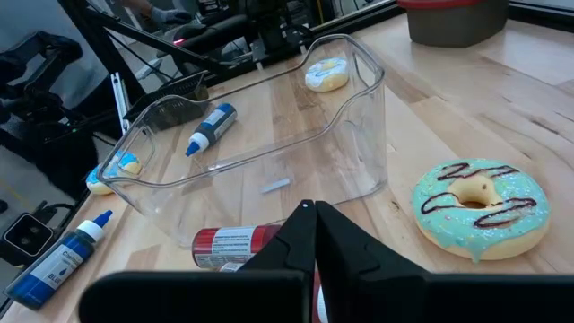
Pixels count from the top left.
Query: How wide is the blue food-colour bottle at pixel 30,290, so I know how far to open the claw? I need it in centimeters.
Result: 3.6 centimetres.
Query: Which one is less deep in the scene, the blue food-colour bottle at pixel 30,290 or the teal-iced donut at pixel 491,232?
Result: The teal-iced donut.
